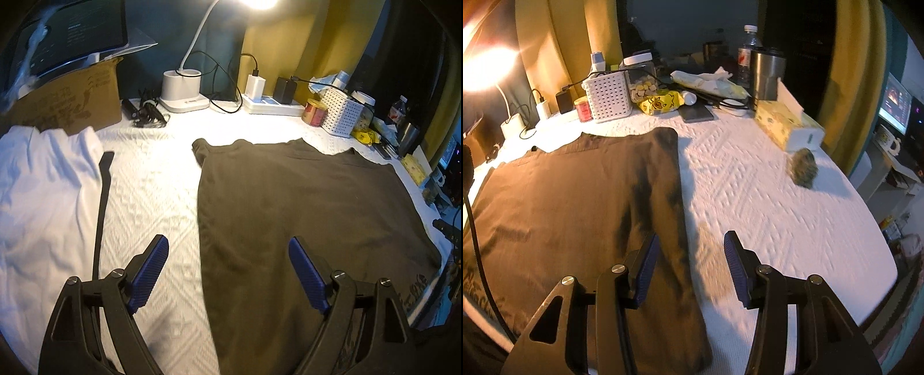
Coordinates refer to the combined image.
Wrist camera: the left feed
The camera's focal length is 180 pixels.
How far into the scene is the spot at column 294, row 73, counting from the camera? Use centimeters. 37.3
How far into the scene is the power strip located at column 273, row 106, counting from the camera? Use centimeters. 38.8
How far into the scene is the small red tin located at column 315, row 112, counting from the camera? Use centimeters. 38.6
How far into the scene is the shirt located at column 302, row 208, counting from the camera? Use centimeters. 21.6
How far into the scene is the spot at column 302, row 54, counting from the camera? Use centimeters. 31.3
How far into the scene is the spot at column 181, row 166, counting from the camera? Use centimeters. 23.4
